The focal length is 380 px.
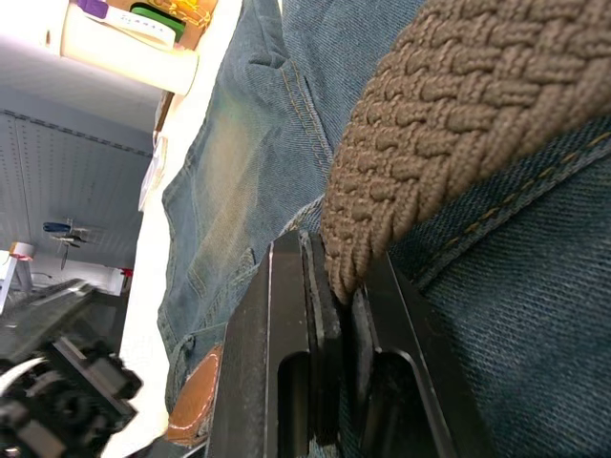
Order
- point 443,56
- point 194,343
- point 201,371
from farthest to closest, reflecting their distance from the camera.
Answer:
point 194,343
point 201,371
point 443,56

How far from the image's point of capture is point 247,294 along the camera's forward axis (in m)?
0.07

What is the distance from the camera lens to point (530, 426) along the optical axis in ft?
0.22

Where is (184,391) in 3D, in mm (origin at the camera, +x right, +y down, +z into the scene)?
(-47, 65, 144)

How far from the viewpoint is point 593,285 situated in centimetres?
6.5

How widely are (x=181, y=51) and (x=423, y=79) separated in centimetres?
56.1

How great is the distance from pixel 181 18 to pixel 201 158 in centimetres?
34.3

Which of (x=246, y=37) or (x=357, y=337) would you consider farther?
(x=246, y=37)

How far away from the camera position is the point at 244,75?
23.4 centimetres

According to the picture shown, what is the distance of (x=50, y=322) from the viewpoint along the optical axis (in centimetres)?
16.5

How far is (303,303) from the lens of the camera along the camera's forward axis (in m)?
0.06

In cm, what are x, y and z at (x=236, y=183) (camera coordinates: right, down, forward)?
(-4.1, -2.5, 22.4)

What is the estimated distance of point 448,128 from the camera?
2.29 inches

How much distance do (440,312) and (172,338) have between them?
28.0 cm

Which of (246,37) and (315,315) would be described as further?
(246,37)

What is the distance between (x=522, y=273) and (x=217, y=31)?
530mm

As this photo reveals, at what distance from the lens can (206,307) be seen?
0.24m

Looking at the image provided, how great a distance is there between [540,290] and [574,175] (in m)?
0.02

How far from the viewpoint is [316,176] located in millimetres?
144

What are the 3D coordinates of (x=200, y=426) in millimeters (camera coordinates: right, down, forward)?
(-35, 68, 124)

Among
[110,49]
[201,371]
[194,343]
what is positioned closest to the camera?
[201,371]

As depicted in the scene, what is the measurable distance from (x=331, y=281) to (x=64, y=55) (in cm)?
60.3

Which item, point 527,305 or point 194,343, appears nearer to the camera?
point 527,305
